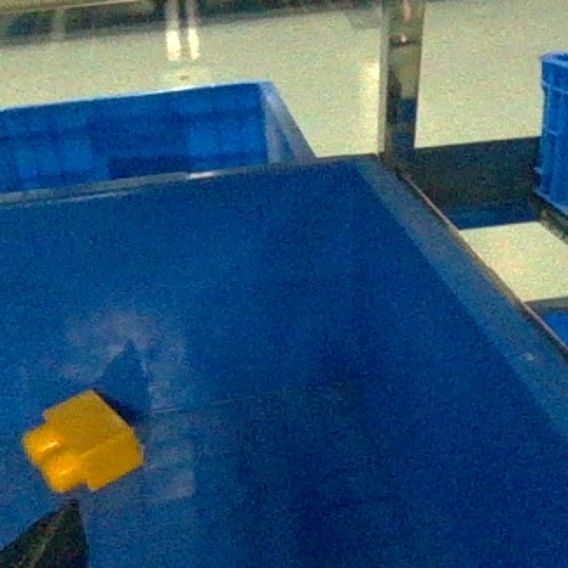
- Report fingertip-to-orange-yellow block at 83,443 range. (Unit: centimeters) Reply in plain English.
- Around 37.2cm, I'd say.
